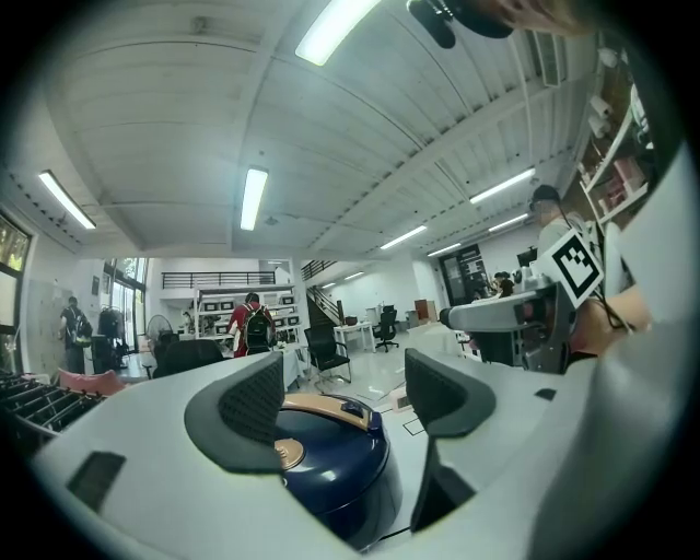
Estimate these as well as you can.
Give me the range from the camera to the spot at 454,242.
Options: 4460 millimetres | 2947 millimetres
4460 millimetres
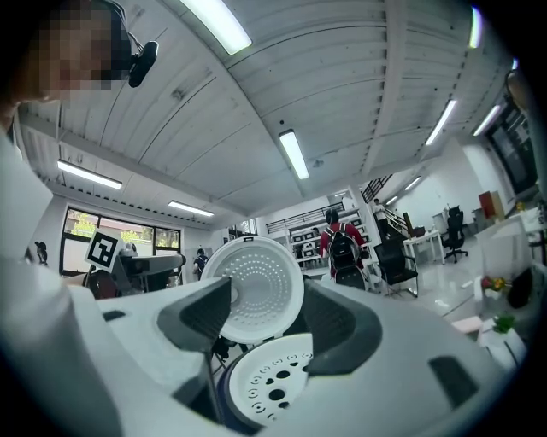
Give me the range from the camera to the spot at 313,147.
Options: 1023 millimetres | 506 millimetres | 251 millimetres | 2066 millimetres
2066 millimetres
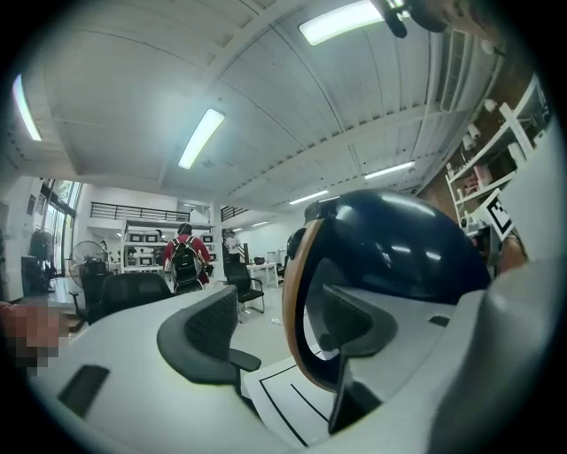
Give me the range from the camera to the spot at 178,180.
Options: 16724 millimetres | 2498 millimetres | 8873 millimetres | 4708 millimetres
2498 millimetres
